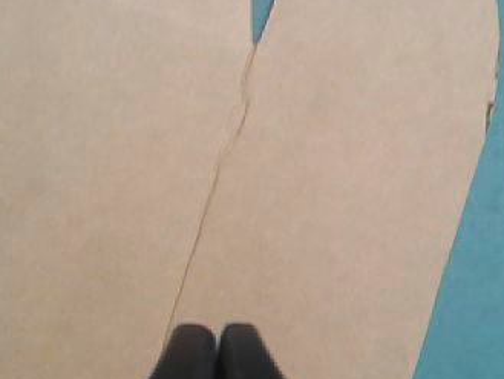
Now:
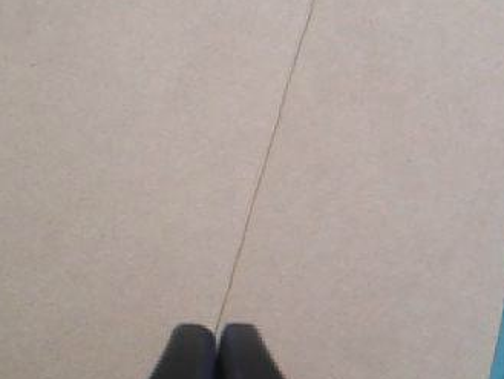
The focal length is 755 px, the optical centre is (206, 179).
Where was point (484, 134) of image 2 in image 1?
[368, 371]
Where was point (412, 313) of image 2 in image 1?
out of view
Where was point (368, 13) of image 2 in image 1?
[259, 242]
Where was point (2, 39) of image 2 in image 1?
out of view
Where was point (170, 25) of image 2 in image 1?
[54, 261]
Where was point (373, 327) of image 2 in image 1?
out of view
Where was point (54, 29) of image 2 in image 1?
out of view
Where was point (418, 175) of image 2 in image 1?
out of view
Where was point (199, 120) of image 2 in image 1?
[86, 365]
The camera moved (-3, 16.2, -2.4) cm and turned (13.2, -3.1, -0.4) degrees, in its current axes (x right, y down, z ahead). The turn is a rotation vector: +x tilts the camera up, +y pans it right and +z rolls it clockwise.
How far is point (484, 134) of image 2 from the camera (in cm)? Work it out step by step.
Same point in image 1: (368, 371)
Lens distortion: small
Corrected for the turn = (368, 371) rotated by (-13.2, 3.1, 0.4) degrees = (427, 577)
Shift in y = 577 - 134 = 443 px
Pixels from centre = 577 - 179 = 398 px
Depth = (focal length * move down - pixels from centre * move ahead) / shift = (755 * 16.2 - 398 * (-2.4)) / 443 = (12231 - (-955.2)) / 443 = 13186.2 / 443 = 29.8 cm
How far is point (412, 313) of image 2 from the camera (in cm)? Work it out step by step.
Same point in image 1: out of view, so can't triangulate
Depth by eye: about 28.1 cm
